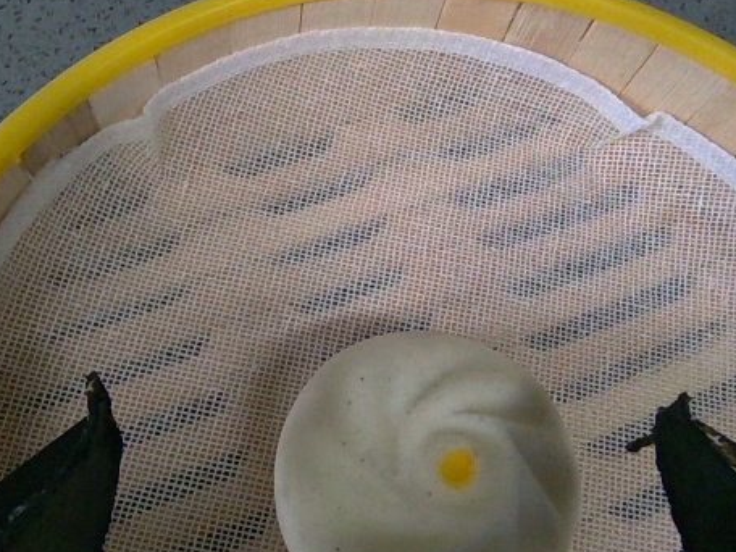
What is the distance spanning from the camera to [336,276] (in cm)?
15.1

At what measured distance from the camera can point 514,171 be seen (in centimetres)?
16.7

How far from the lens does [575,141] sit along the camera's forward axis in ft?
0.56

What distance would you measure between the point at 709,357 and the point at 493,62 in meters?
0.09

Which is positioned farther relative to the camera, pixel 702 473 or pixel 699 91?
pixel 699 91

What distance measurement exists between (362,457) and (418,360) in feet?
0.06

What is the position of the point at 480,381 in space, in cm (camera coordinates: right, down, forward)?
(1.9, 1.8, 11.0)

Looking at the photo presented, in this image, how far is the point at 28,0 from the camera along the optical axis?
0.677 ft

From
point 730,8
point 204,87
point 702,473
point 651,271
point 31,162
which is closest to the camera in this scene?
point 702,473

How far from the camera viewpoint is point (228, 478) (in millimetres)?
129

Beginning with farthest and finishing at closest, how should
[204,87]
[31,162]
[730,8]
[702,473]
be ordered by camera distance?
[730,8], [204,87], [31,162], [702,473]

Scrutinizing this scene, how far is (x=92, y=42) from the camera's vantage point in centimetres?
20.2

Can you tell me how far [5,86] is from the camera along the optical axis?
0.19 meters

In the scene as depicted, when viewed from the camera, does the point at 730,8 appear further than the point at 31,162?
Yes

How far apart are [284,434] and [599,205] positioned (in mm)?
102

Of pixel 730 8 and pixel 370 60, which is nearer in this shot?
pixel 370 60

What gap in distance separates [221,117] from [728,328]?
5.16 inches

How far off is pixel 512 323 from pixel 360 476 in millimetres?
65

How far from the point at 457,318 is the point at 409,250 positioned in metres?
0.02

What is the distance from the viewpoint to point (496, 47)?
159 mm

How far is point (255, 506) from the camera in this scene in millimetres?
128

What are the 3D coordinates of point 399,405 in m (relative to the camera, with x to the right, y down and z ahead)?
(0.005, 0.021, 0.106)

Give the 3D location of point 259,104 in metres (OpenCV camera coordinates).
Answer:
(-0.026, -0.041, 0.153)
